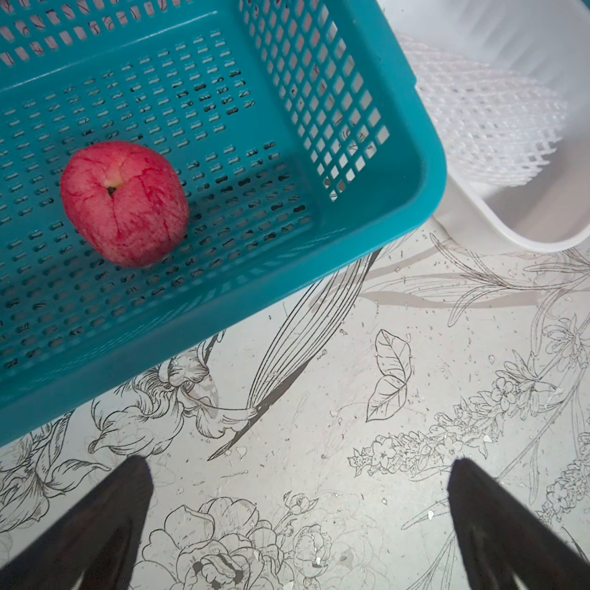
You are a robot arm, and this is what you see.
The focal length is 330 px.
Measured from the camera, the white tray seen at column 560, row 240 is 21.6 cm away.
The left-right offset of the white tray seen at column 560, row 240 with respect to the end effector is 16.9 cm to the right.
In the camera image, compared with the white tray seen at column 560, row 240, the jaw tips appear lower.
